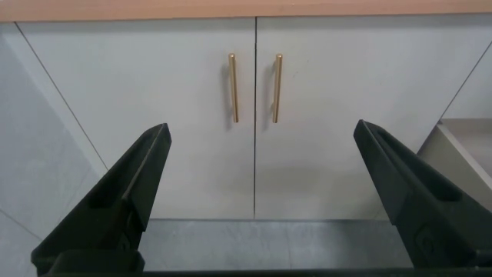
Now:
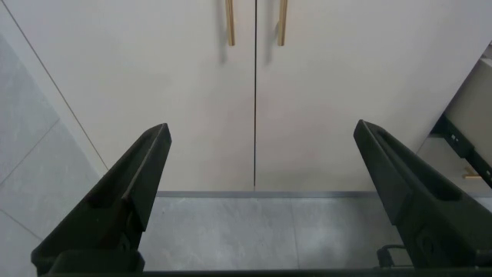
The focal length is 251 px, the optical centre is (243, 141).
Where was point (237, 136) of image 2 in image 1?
[240, 179]
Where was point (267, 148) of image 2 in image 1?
[265, 187]
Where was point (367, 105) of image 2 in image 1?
[348, 157]
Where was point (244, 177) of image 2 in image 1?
[245, 208]
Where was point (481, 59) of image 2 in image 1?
[438, 126]
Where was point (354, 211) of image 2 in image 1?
[342, 235]
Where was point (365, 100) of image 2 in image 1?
[346, 154]
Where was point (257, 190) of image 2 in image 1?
[257, 218]
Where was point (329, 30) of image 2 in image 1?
[314, 109]
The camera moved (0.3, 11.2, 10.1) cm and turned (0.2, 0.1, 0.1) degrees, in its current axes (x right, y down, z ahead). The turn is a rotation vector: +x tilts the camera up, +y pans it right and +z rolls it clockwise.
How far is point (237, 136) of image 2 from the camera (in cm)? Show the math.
Same point in image 1: (240, 179)
Lens distortion: small
Without the rotation = (240, 179) rotated by (-0.2, -0.1, -0.1) degrees = (240, 180)
Parallax in y = 180 − 136 = 44 px
Pixels from centre = 180 − 141 = 39 px
Depth = (focal length × move down − pixels from centre × move ahead) / parallax = (251 × 11.2 − 39 × 10.1) / 44 = (2811.2 − 393.9) / 44 = 2417.3 / 44 = 54.9 cm
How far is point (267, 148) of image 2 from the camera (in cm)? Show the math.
Same point in image 1: (265, 187)
Lens distortion: small
Without the rotation = (265, 187) rotated by (-0.2, -0.1, -0.1) degrees = (265, 188)
Parallax in y = 188 − 148 = 40 px
Pixels from centre = 188 − 141 = 47 px
Depth = (focal length × move down − pixels from centre × move ahead) / parallax = (251 × 11.2 − 47 × 10.1) / 40 = (2811.2 − 474.7) / 40 = 2336.5 / 40 = 58.4 cm
